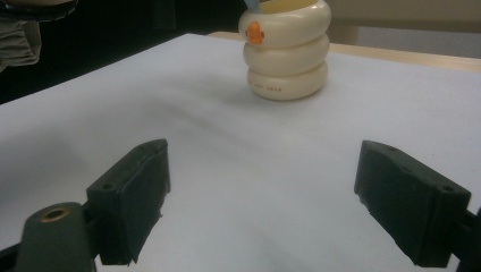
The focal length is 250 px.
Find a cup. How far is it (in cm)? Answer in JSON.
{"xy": [283, 31], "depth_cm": 25.0}
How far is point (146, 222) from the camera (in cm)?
7.6
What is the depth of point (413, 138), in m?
0.221
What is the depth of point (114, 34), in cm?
65.6
